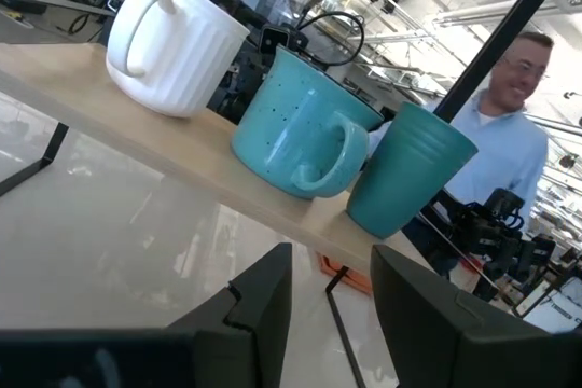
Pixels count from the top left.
required jaw opening for the teal mug at x=300, y=141 = 11.0 cm
Euclidean distance the white mug at x=175, y=39 to the teal mug at x=300, y=141 = 11.7 cm
distance from camera to the teal mug at x=300, y=141 = 28.1 cm
